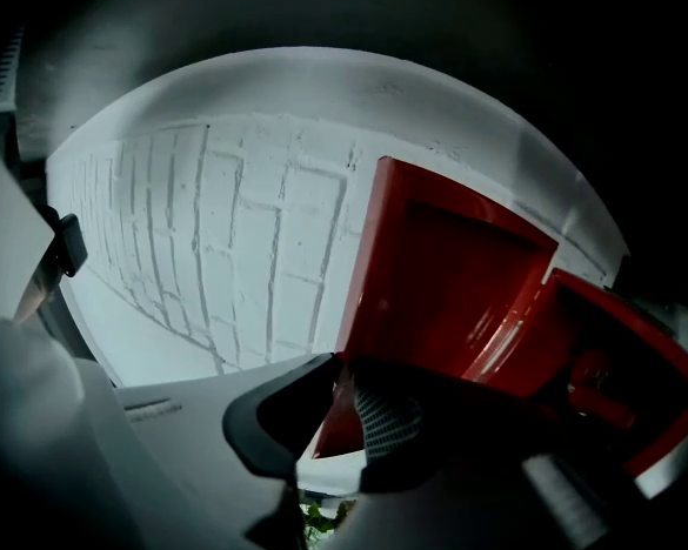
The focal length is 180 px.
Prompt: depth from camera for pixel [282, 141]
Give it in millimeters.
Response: ~155 millimeters

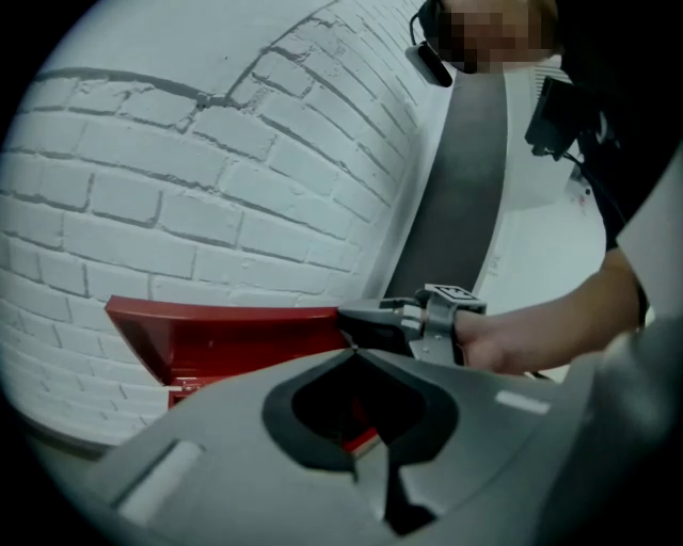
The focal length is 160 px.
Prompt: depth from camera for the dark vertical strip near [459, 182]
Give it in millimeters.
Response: ~325 millimeters

